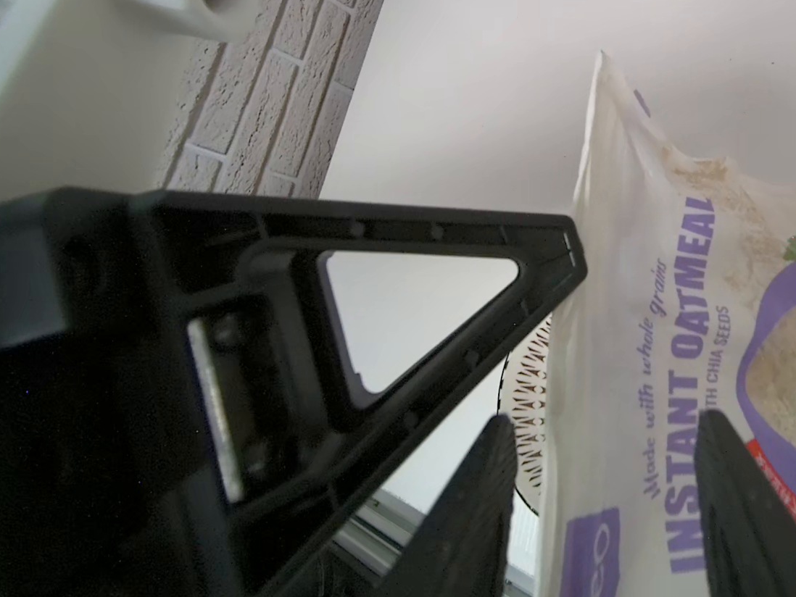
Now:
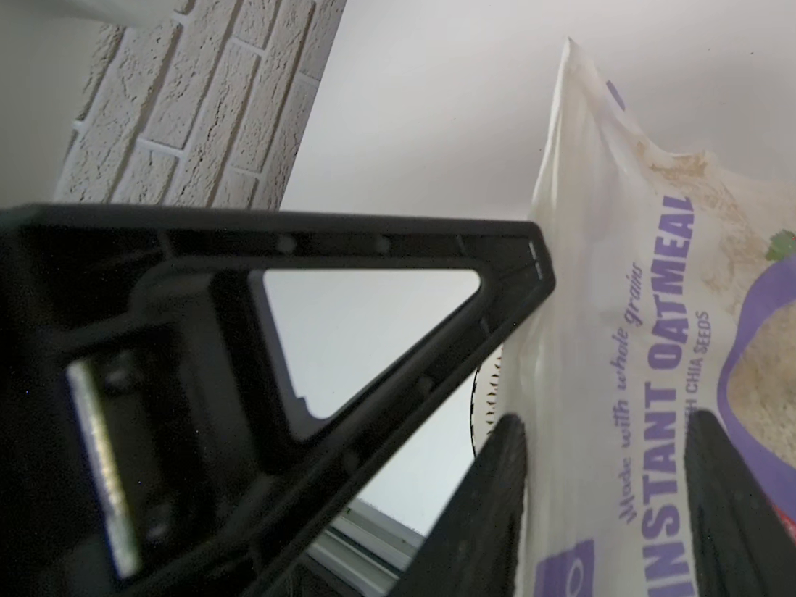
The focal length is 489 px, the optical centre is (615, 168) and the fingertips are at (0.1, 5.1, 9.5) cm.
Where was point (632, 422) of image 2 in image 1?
[656, 405]
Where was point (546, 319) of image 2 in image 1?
[578, 305]
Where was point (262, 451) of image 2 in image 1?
[331, 412]
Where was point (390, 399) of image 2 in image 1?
[440, 371]
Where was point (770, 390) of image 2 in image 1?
[787, 384]
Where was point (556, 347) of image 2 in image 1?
[587, 332]
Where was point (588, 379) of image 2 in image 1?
[615, 363]
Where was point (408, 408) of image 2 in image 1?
[457, 379]
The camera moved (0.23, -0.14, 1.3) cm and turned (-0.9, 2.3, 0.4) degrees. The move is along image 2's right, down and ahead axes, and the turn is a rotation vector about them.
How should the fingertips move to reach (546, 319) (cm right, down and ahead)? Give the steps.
Match in image 1: (578, 305)
Lens distortion: small
Corrected for the turn = (578, 305) rotated by (0.9, -2.3, -0.4) degrees = (559, 298)
Disparity in y = 298 − 319 = -21 px
Pixels from centre = 298 − 168 = 130 px
Depth = (focal length × move down − pixels from centre × move ahead) ÷ disparity = (489 × (-0.14) − 130 × 1.3) ÷ (-21) = (-68.46 − 169) ÷ (-21) = -237.46 ÷ (-21) = 11.3 cm
Right of the camera ≈ -1.6 cm
Down from the camera ≈ 3.2 cm
Offset = (right, down, depth) − fingertips = (-1.6, 3.2, 11.3) − (0.1, 5.1, 9.5) = (-1.7, -1.9, 1.8) cm
If I closed now, would that point be between the fingertips? no
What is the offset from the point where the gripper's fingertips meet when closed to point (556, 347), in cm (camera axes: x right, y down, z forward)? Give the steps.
Match in image 1: (587, 332)
Lens distortion: small
Corrected for the turn = (587, 332) rotated by (0.9, -2.3, -0.4) degrees = (569, 324)
Disparity in y = 324 − 347 = -23 px
Pixels from centre = 324 − 168 = 156 px
Depth = (focal length × move down − pixels from centre × move ahead) ÷ disparity = (489 × (-0.14) − 156 × 1.3) ÷ (-23) = (-68.46 − 202.8) ÷ (-23) = -271.26 ÷ (-23) = 11.8 cm
Right of the camera ≈ -1.4 cm
Down from the camera ≈ 4.0 cm
Offset = (right, down, depth) − fingertips = (-1.4, 4.0, 11.8) − (0.1, 5.1, 9.5) = (-1.5, -1.1, 2.3) cm
If I closed now, would that point be between the fingertips? no
